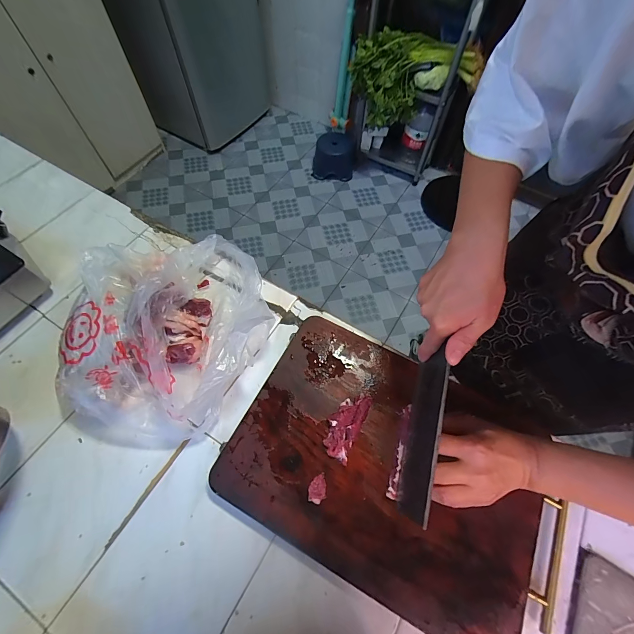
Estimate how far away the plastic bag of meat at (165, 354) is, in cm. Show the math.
Edges: (61, 331), (273, 329)
Physical span ≈ 28.4 cm
Span in the image = √((273 - 61)² + (331 - 329)²) = 212 px
Focal length ≈ 310 px
Depth = focal length · physical span / span in the image = 310 · 28.4 / 212 = 41.5 cm
